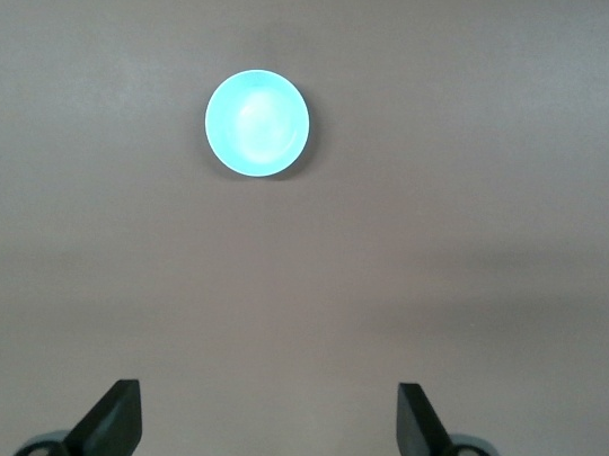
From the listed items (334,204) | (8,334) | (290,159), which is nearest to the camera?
(290,159)

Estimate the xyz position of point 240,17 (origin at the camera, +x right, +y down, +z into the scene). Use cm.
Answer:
(-7.6, -25.1, 52.0)

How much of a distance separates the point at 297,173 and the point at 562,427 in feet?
1.692

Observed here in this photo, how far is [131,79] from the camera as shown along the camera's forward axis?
537 millimetres

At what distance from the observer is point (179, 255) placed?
578 mm

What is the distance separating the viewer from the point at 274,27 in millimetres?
521

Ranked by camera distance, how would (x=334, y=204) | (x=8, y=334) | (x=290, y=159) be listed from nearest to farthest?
(x=290, y=159), (x=334, y=204), (x=8, y=334)

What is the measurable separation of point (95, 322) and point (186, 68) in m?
0.365

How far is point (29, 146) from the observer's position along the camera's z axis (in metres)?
0.557

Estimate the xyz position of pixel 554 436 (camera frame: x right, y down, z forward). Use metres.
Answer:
(0.355, 0.297, 0.613)

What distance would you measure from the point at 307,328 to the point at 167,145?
30.2cm

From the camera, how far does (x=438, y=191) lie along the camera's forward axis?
55.2 centimetres

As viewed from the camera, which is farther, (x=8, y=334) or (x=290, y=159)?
(x=8, y=334)

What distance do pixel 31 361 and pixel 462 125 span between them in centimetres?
67.2

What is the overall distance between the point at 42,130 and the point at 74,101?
0.058m

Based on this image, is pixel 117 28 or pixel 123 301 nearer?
pixel 117 28

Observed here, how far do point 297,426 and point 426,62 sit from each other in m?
0.519

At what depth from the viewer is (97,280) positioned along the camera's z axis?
58.9 cm

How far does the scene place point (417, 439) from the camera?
119 mm

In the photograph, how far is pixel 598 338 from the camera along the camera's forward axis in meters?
0.583

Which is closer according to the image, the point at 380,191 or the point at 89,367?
the point at 380,191

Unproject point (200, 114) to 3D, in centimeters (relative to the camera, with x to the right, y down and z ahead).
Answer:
(-13.0, -14.2, 54.3)

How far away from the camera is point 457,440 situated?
0.616m
